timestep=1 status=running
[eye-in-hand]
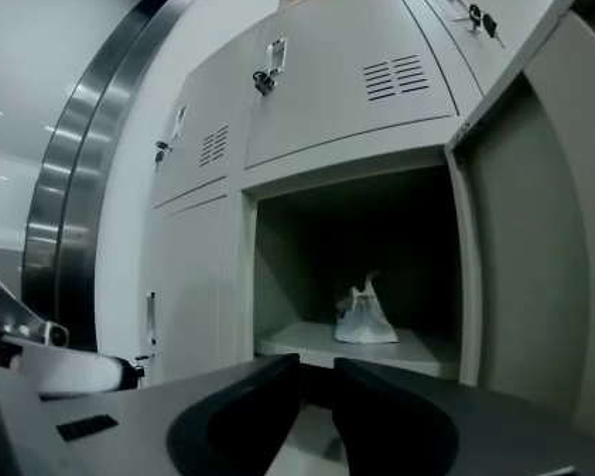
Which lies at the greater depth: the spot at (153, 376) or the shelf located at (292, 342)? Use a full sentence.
Checking the spot at (153, 376) against the shelf located at (292, 342), the farther from the camera turns out to be the spot at (153, 376).
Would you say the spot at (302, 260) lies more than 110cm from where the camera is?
nope
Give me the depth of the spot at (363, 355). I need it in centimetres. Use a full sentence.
The spot at (363, 355) is at a depth of 22.7cm.
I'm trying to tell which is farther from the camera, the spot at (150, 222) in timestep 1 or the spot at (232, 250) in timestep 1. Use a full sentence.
In terms of distance to the camera, between the spot at (150, 222) in timestep 1 and the spot at (232, 250) in timestep 1 the larger belongs to the spot at (150, 222) in timestep 1.
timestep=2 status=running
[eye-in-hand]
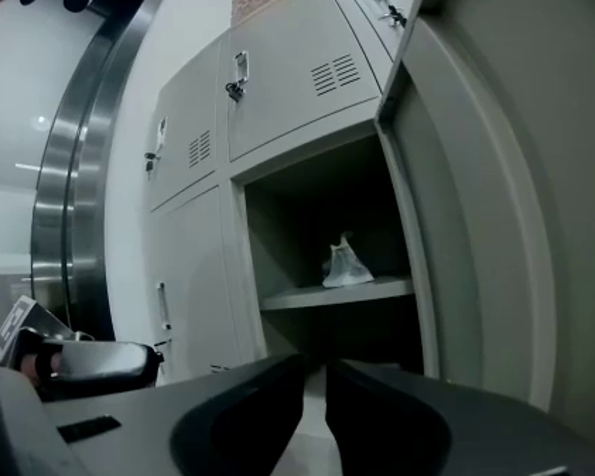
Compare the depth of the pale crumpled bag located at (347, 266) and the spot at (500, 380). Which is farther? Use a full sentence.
In this photo, of the pale crumpled bag located at (347, 266) and the spot at (500, 380), the more distant one is the pale crumpled bag located at (347, 266).
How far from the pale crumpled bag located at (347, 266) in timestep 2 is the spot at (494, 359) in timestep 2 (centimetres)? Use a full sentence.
The estimated distance from the pale crumpled bag located at (347, 266) in timestep 2 to the spot at (494, 359) in timestep 2 is 28.0cm.
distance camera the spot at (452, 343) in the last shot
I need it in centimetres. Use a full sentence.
The z-distance from the camera to the spot at (452, 343) in the last shot is 16.5cm.
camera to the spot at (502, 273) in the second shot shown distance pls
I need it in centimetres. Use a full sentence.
The estimated depth of the spot at (502, 273) in the second shot shown from the camera is 9.2cm.
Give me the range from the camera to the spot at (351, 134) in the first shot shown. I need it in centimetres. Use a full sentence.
Along the camera's viewing axis, the spot at (351, 134) in the first shot shown is 21.6cm out.
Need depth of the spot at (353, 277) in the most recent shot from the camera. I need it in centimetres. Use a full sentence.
The camera sees the spot at (353, 277) in the most recent shot at a depth of 36.1cm.
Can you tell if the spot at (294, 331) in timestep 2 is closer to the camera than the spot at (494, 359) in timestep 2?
nope
